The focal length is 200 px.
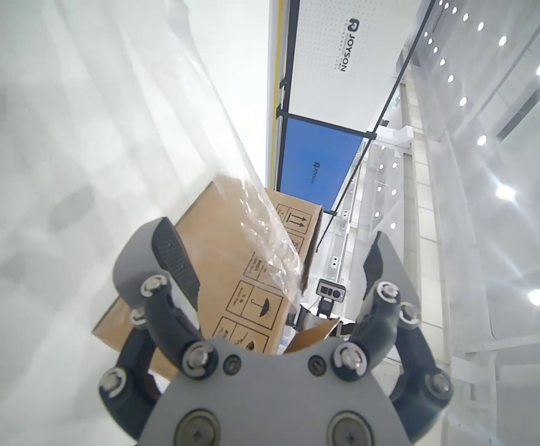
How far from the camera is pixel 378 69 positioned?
5.753ft

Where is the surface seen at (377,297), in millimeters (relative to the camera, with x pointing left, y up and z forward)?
(-40, -29, 78)

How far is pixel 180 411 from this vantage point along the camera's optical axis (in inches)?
1.93

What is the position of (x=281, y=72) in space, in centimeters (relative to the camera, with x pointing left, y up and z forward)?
(-6.1, 155.3, 201.8)

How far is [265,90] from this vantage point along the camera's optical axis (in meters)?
0.363

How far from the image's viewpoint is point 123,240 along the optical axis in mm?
184

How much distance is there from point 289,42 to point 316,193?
189.1 cm

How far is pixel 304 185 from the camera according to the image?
3094 mm

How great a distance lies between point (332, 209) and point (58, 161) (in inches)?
133.39

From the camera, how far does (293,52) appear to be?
186.4 centimetres

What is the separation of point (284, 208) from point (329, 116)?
7.717 ft

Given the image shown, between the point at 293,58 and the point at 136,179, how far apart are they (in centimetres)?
235.6

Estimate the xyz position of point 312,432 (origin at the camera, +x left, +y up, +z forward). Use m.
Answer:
(-0.009, -0.051, 0.046)

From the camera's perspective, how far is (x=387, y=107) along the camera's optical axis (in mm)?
1997

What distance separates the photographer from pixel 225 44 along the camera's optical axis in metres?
0.224

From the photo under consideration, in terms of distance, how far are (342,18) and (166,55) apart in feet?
7.210

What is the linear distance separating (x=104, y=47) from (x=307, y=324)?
476 mm

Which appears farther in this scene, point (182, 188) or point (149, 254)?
point (182, 188)

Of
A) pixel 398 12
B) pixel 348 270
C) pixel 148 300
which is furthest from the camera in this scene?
pixel 348 270

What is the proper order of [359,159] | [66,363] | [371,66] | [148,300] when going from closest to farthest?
1. [148,300]
2. [66,363]
3. [371,66]
4. [359,159]

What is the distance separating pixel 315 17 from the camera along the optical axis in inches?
63.28

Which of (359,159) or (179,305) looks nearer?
(179,305)
